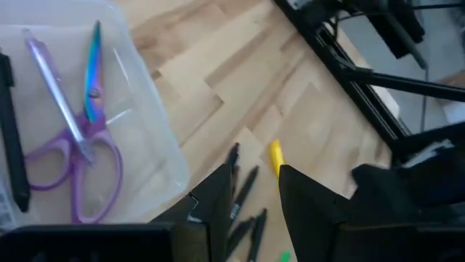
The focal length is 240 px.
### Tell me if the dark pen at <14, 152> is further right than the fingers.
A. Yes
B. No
B

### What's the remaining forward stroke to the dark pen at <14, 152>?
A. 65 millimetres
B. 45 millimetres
A

